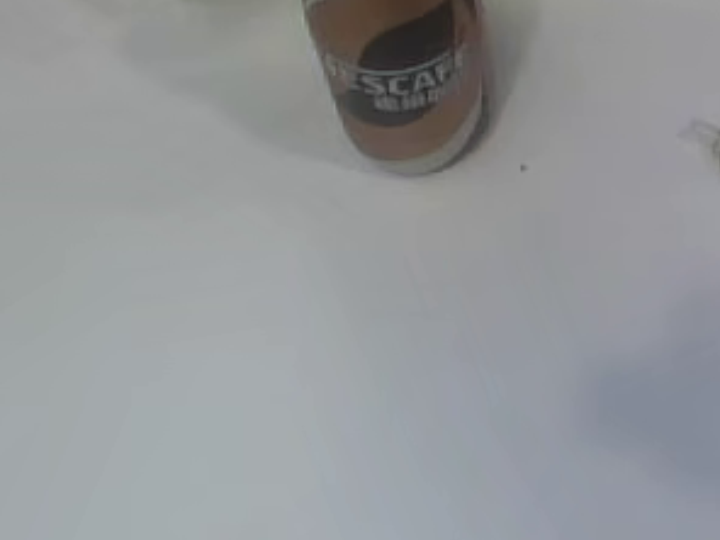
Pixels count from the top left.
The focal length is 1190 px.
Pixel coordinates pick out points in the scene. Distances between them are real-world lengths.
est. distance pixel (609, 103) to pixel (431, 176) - 7.2 centimeters.
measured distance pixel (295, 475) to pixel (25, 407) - 10.3 centimeters.
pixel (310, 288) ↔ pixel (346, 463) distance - 6.8 centimeters.
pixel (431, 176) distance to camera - 44.2 centimeters.
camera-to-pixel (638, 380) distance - 39.3 centimeters.
